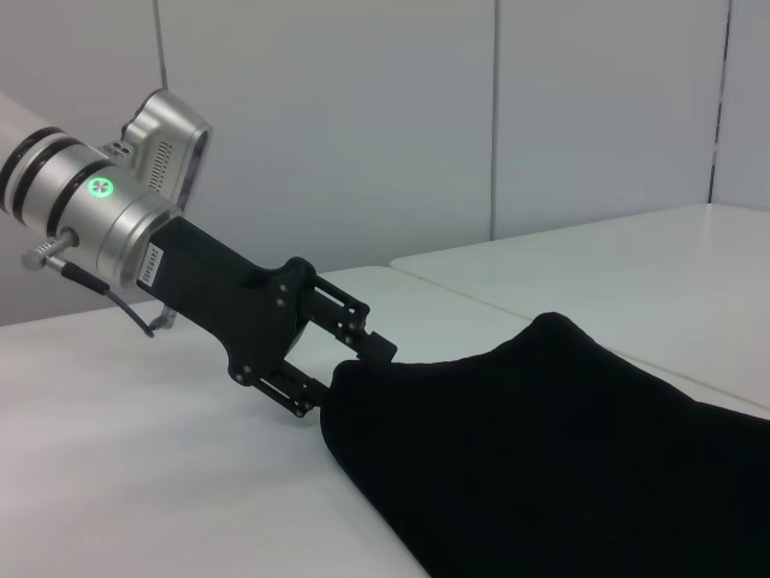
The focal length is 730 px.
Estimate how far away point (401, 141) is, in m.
0.861
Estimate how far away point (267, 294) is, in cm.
40.1
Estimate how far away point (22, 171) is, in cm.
39.3
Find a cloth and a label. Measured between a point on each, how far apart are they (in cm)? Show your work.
Cloth: pixel (535, 456), depth: about 40.3 cm
Label: pixel (150, 264), depth: about 40.3 cm
Offset in the image plane: about 23.7 cm
Depth offset = 40.3 - 40.3 = 0.0 cm
Distance = sqrt(offset in the image plane^2 + depth offset^2) = sqrt(23.7^2 + 0.0^2) = 23.7 cm
